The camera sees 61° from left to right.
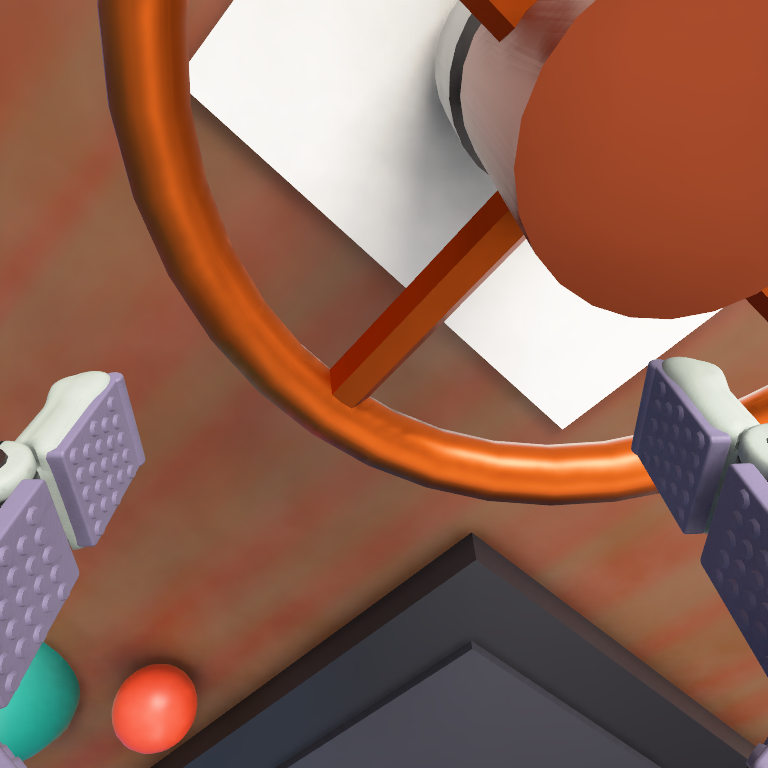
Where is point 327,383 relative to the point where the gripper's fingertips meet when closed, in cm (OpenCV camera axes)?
(-1.4, -0.5, 1.5)

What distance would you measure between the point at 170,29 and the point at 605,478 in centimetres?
13.7

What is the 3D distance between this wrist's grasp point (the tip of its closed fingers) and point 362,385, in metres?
0.02

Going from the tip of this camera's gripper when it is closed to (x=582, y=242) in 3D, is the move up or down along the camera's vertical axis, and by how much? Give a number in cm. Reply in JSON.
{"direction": "up", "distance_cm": 2.7}

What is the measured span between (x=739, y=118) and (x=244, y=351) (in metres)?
0.10

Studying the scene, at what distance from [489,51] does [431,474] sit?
95 mm

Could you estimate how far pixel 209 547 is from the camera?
32.4cm

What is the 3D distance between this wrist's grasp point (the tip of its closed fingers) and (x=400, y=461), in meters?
0.03

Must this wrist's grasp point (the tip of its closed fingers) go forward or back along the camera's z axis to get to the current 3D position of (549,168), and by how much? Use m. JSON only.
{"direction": "back", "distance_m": 0.045}

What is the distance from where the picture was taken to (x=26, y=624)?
0.10 meters

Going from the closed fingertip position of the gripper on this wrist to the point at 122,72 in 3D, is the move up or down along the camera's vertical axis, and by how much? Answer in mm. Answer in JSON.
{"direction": "up", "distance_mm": 61}

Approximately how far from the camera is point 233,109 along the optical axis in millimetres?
218

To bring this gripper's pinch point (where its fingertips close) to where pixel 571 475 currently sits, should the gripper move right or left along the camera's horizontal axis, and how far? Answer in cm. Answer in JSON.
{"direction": "right", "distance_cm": 4.7}

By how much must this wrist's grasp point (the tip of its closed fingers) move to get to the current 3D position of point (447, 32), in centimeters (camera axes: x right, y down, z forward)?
(1.8, -10.6, 4.9)

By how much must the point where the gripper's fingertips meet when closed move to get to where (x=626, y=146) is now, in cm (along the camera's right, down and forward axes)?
(3.4, -3.9, -4.7)

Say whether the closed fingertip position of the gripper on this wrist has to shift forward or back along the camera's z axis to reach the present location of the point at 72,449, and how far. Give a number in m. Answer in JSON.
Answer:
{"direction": "back", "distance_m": 0.026}

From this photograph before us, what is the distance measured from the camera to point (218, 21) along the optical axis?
0.20m

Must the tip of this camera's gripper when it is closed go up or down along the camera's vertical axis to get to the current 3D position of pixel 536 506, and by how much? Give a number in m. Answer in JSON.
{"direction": "down", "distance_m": 0.053}

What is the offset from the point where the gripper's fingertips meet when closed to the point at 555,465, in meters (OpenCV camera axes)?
(0.043, 0.016, 0.027)

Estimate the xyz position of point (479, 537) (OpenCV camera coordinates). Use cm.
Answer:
(4.7, 7.5, 32.1)
